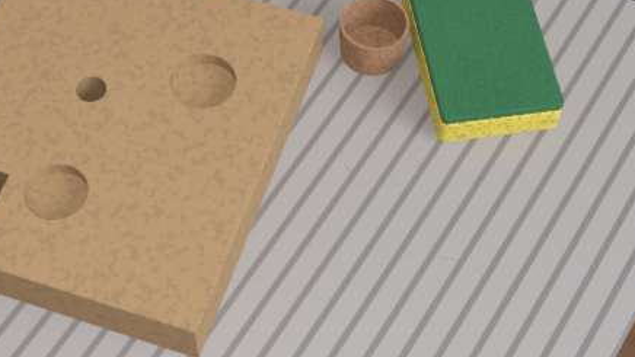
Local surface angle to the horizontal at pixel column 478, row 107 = 2°
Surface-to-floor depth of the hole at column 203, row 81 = 0.9 cm
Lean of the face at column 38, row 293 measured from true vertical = 0°
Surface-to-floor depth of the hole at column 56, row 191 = 0.9 cm
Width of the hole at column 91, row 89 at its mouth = 1.8 cm
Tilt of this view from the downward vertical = 31°
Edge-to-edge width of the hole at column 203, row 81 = 3.8 cm
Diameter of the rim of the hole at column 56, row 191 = 3.5 cm
